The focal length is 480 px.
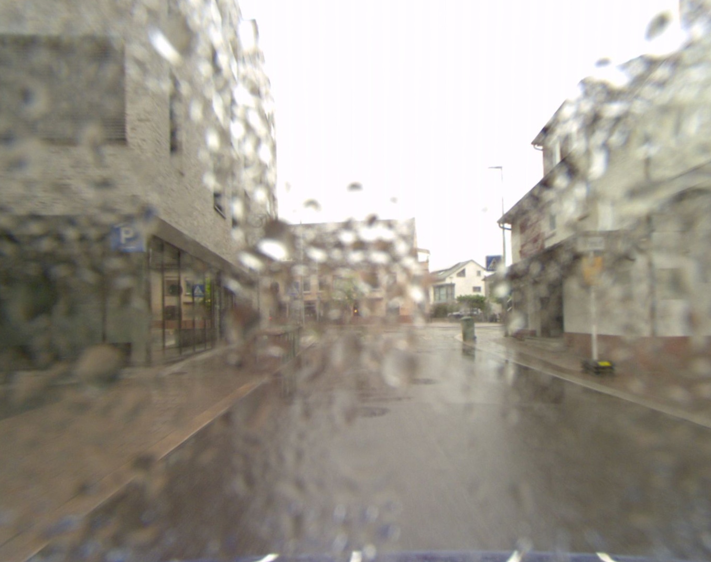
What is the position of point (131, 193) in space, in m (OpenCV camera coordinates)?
(-4.77, -1.82, 10.38)

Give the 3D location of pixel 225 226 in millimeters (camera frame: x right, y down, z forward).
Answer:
(-4832, -1974, 17975)

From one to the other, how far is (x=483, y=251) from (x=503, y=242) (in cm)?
99

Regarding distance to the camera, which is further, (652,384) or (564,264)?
(564,264)

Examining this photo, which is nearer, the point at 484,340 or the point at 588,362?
the point at 588,362

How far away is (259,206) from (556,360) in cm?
1863

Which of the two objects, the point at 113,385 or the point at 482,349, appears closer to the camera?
the point at 113,385

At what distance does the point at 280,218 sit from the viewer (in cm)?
3929

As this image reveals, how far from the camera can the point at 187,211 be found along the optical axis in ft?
43.2

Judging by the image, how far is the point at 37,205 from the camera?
10.3 m

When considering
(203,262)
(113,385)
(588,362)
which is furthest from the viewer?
(203,262)

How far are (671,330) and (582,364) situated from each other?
8.98 ft

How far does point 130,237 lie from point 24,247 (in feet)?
17.9

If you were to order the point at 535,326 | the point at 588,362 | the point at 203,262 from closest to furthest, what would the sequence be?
the point at 588,362
the point at 203,262
the point at 535,326

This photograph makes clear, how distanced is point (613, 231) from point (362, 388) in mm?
7553

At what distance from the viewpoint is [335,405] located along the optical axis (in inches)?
326

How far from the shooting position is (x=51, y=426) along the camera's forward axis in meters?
7.05

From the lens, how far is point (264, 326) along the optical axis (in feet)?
90.6

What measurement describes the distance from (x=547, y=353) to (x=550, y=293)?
6.97 m

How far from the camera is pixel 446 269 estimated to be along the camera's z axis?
8015cm

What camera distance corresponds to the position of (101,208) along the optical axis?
1030 cm

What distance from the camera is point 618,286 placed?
38.3ft

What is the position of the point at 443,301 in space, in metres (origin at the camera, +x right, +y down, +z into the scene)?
(13.16, 3.31, 70.89)
